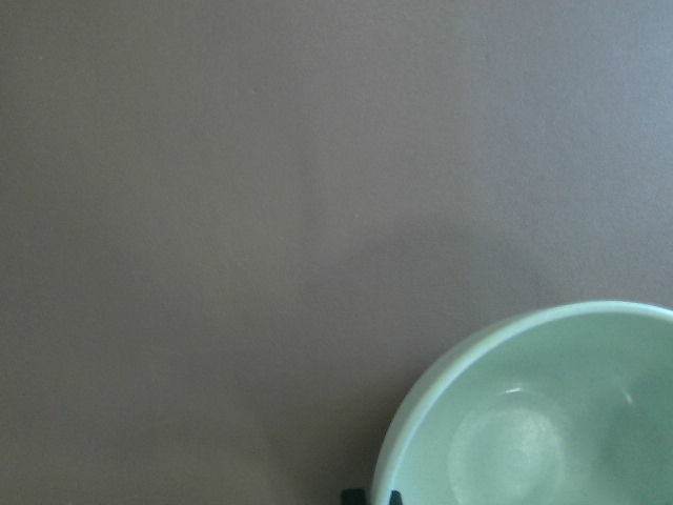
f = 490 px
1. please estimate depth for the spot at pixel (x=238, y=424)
17.1 centimeters
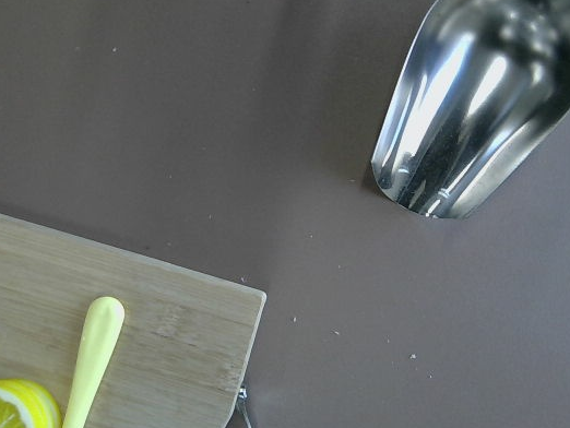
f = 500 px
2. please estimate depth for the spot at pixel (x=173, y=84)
33.1 centimeters
